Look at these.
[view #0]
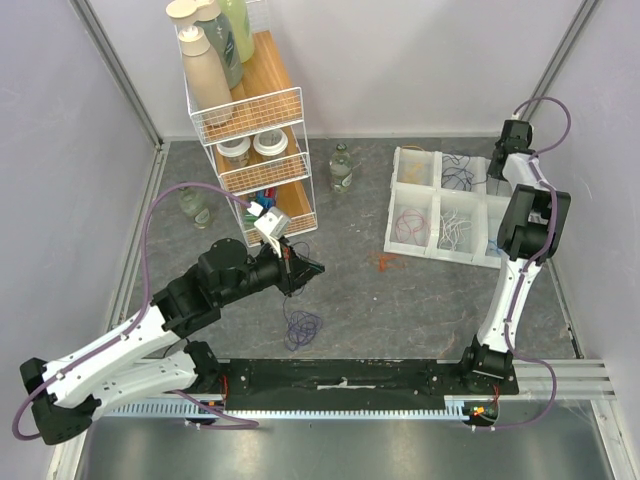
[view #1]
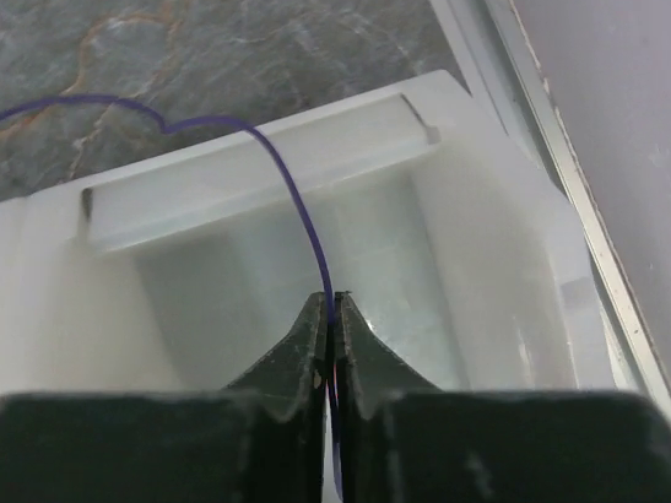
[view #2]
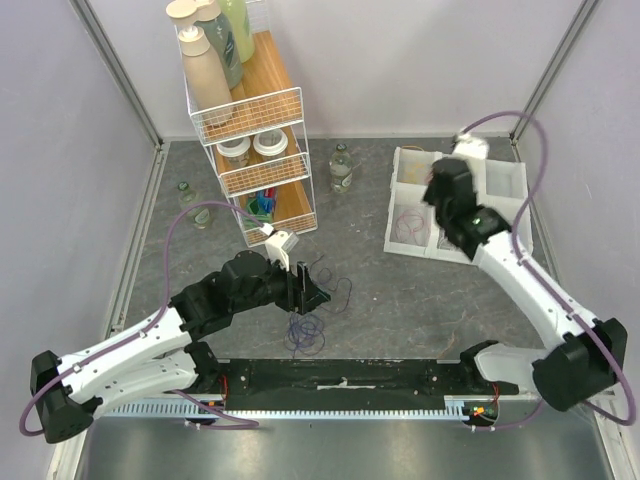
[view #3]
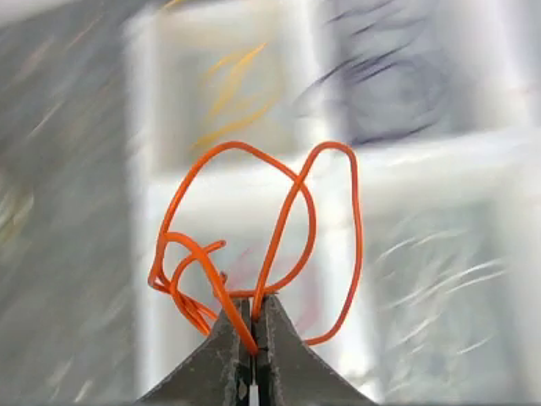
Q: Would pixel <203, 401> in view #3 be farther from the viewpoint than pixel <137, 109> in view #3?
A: no
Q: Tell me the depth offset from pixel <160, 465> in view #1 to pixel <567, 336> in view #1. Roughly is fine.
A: About 0.07 m further away.
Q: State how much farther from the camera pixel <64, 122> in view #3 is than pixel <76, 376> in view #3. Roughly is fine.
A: Close to 0.08 m.
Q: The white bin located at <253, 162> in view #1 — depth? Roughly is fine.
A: 0.13 m.
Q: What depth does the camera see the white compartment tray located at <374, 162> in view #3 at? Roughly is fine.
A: I'd estimate 0.33 m.
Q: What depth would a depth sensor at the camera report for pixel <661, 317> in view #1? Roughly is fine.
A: 0.21 m from the camera.
